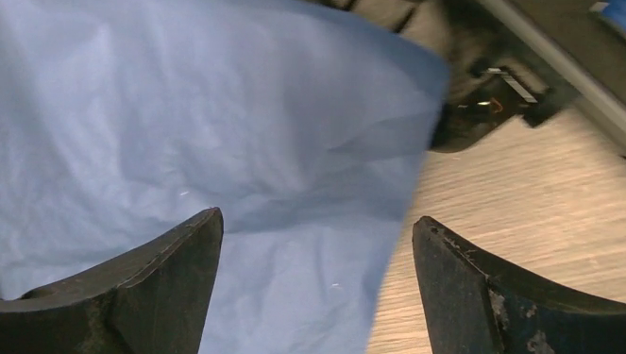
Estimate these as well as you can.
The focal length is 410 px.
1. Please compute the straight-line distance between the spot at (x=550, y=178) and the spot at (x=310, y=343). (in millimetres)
161
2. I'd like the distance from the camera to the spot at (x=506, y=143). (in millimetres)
191
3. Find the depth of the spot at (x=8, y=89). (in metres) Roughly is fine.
0.23
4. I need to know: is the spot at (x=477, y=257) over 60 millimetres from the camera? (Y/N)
Y
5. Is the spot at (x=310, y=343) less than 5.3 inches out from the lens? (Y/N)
N
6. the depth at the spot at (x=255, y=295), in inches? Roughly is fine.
10
